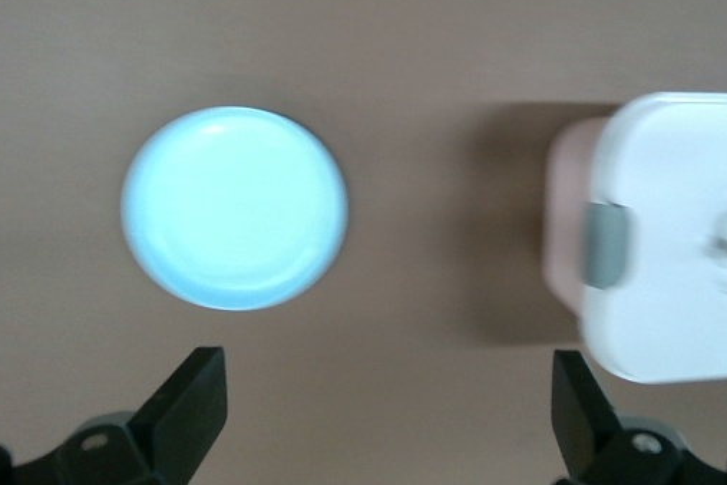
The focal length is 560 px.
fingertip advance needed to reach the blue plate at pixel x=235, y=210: 13.5 inches
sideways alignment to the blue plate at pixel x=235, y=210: left 6.3 inches
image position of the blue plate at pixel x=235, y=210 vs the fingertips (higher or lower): higher
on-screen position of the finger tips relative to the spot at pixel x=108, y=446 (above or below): above
